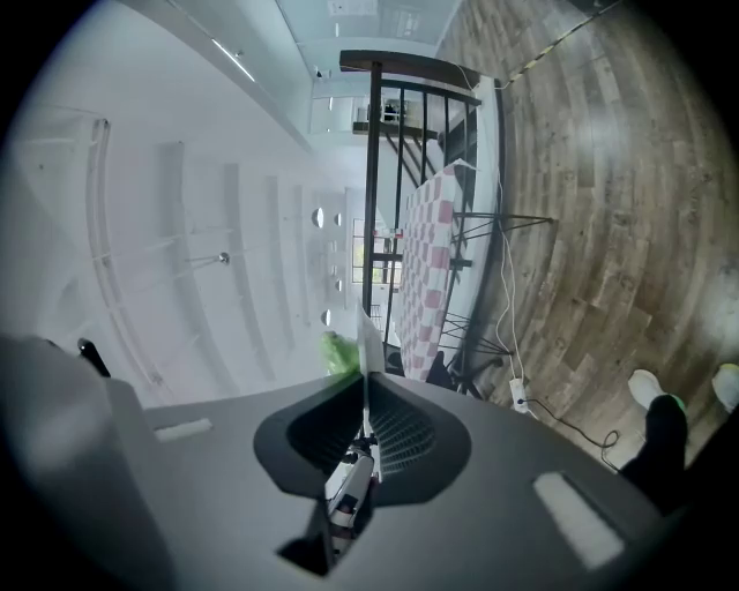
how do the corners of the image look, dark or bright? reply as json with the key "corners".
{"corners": "dark"}
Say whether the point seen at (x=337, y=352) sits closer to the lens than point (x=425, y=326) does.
yes
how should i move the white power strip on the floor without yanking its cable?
lift it by its body, keeping the cable slack
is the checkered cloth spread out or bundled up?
spread out
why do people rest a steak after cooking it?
so it keeps more of its juices
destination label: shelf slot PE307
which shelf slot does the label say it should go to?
PE307
